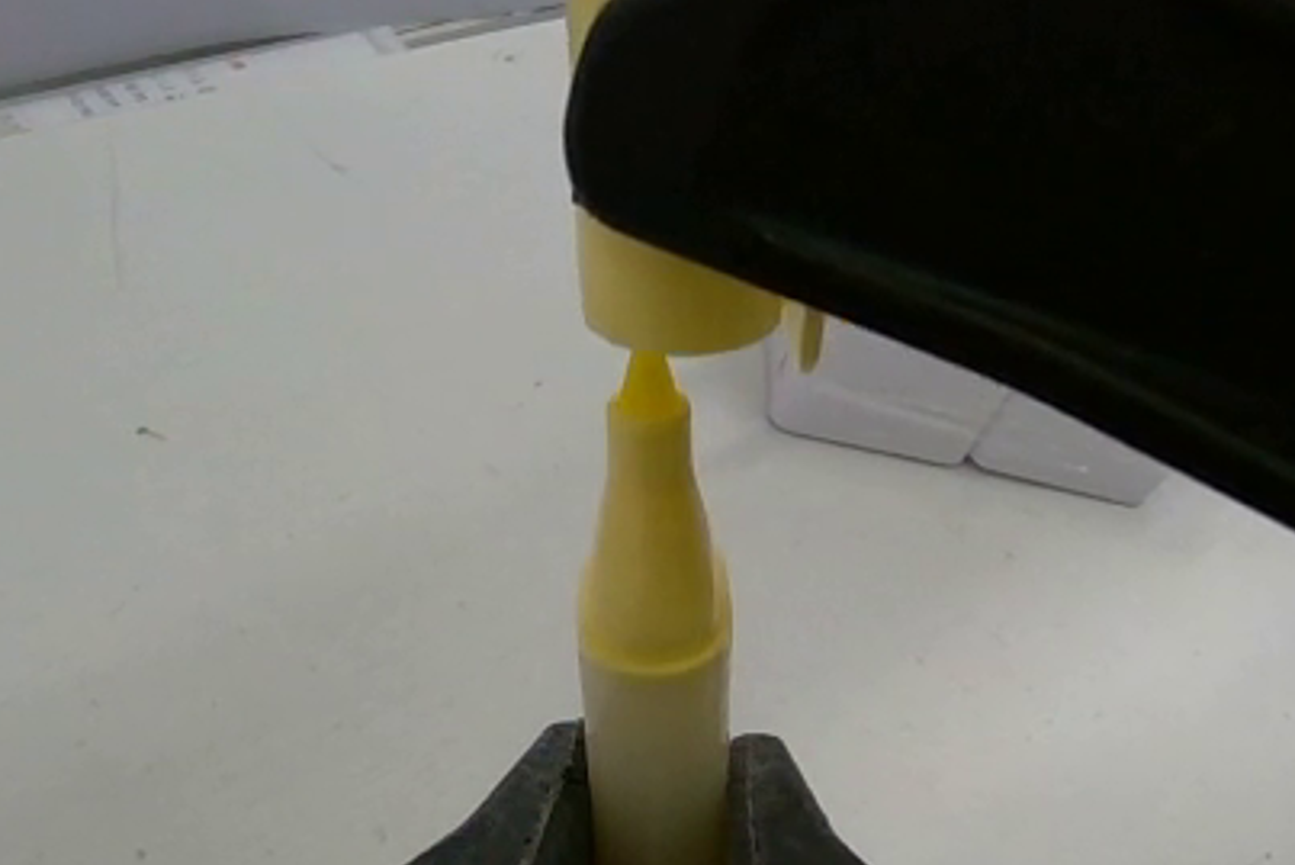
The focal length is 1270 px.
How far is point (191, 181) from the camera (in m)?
0.54
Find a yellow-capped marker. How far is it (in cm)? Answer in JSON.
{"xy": [657, 606], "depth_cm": 11.0}
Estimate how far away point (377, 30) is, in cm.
65.1
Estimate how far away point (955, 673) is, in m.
0.50
